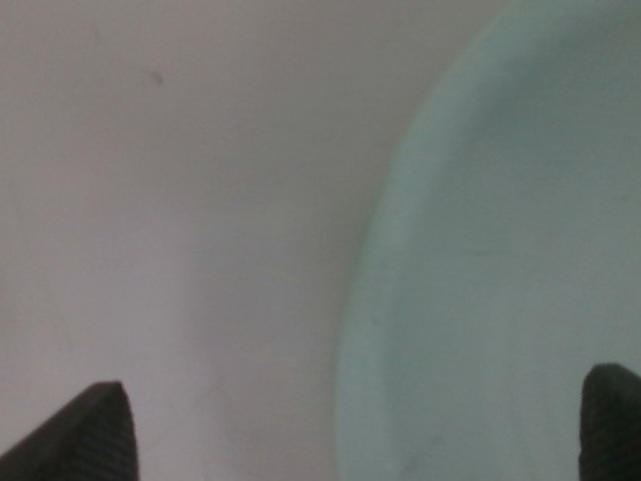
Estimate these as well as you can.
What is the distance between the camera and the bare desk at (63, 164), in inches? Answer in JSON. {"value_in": 5.6}
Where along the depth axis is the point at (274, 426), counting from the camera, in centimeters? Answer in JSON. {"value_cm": 15.2}
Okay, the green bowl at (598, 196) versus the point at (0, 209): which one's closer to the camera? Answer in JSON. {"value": "point at (0, 209)"}
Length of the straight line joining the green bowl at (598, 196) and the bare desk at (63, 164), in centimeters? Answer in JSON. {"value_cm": 11.5}
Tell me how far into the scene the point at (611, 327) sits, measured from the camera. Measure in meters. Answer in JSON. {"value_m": 0.166}
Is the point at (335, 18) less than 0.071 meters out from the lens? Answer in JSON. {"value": false}
